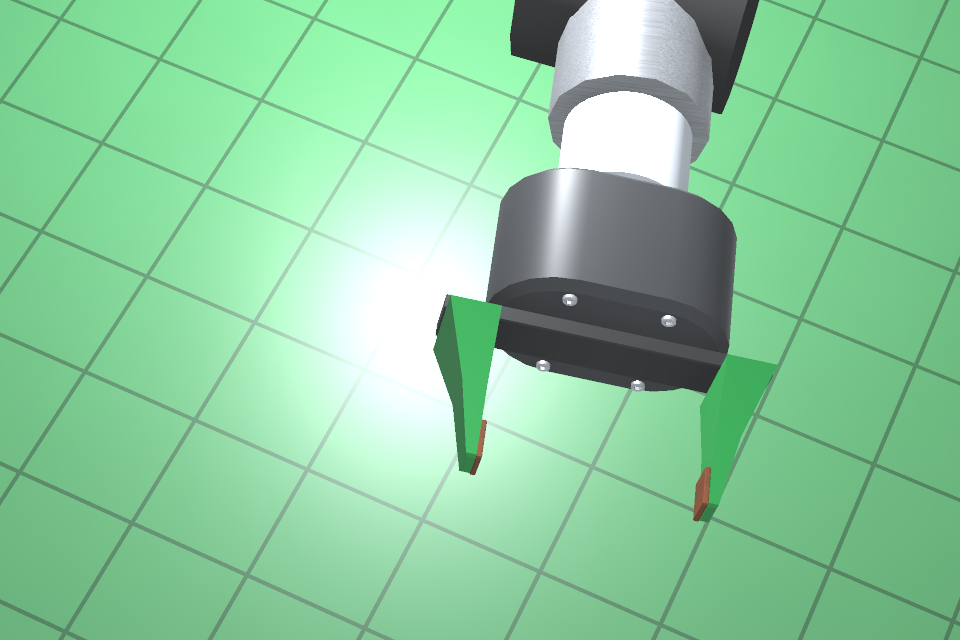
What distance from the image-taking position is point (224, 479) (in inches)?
34.09

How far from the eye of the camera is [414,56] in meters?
0.975

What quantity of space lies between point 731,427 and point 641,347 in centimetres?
4.1

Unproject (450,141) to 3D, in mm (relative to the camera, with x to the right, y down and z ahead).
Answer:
(-13, -77, 952)

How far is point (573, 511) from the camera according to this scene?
34.00 inches

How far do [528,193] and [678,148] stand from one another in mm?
62

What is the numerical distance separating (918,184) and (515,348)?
27.5 cm

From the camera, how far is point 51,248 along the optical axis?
0.918m

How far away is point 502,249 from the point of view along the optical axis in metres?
0.751

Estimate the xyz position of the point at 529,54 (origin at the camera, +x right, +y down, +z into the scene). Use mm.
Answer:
(19, -101, 841)

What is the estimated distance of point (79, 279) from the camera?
2.988ft

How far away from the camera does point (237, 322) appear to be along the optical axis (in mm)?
903

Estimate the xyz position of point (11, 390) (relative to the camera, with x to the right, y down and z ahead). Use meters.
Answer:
(-0.188, 0.028, 0.883)

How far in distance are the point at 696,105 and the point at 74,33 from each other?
321 mm

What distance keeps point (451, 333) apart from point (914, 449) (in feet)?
0.797

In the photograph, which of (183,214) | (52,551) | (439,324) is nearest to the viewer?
(439,324)

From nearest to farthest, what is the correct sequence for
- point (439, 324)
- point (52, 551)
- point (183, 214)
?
point (439, 324), point (52, 551), point (183, 214)

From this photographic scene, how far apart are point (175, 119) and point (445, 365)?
0.265 m

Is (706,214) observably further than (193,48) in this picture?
No

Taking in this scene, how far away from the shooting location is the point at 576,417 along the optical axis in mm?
885

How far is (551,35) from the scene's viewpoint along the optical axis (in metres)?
0.825
